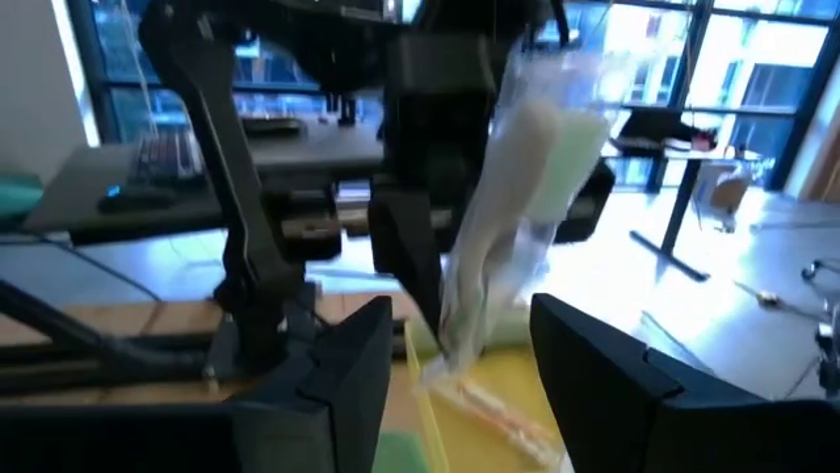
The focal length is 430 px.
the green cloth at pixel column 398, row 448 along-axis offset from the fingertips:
22.3 cm.
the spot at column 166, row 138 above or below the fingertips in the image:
Above.
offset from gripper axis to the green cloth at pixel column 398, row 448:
Left 4.1 cm, then down 28.9 cm.
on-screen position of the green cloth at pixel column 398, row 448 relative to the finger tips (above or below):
Below.
